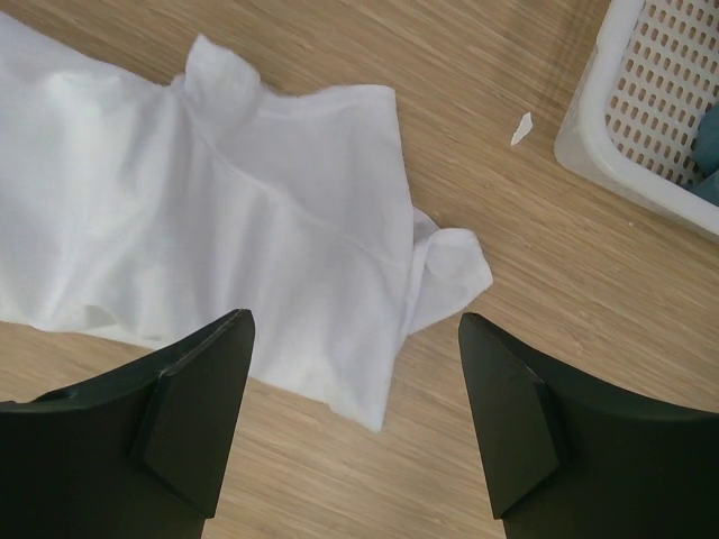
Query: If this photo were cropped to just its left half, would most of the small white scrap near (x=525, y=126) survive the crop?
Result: no
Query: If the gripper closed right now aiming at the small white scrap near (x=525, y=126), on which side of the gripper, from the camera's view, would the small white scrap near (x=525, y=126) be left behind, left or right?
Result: right
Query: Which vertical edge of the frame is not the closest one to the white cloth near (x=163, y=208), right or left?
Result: right
